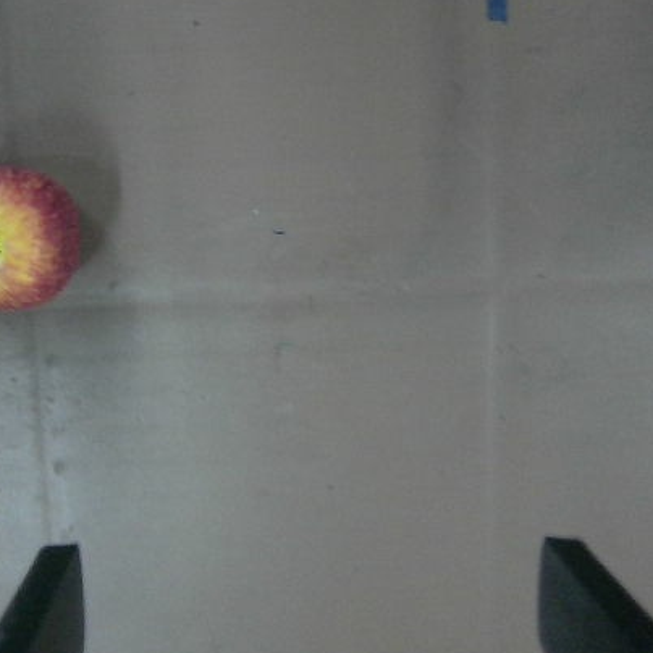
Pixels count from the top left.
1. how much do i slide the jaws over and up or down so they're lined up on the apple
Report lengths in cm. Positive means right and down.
(-12.0, -5.7)
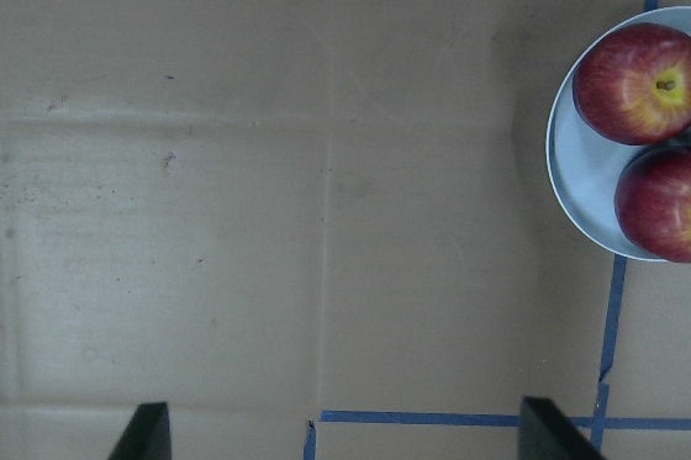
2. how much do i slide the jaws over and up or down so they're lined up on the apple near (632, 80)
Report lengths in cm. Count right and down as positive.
(19.4, -11.4)
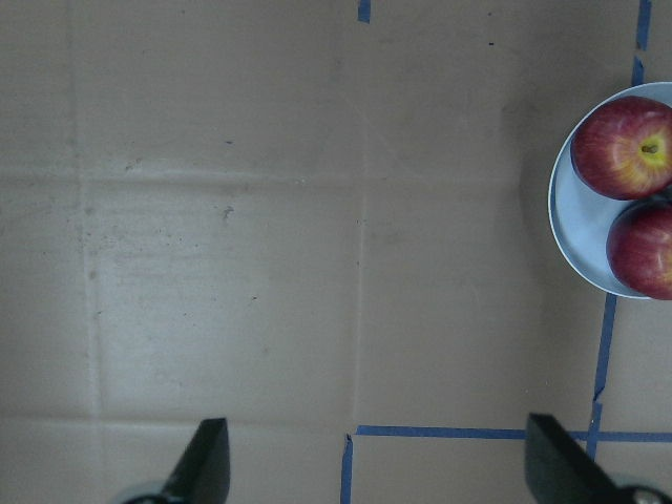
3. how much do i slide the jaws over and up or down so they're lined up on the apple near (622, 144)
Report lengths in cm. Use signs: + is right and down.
(19.5, -11.4)
